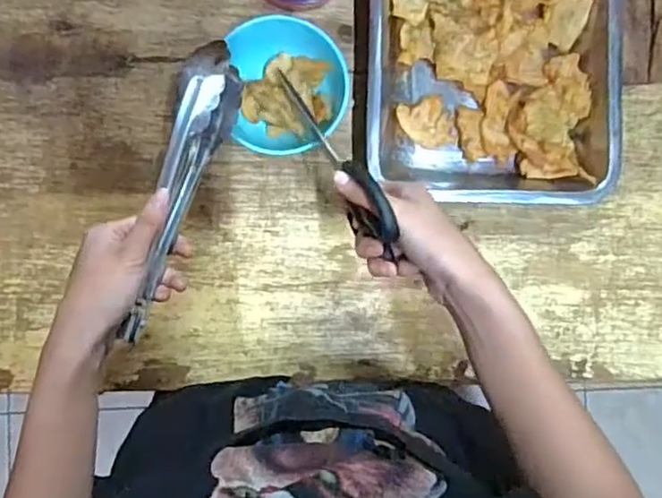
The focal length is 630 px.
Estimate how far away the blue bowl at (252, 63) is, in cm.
54.1
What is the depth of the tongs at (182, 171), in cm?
45.4
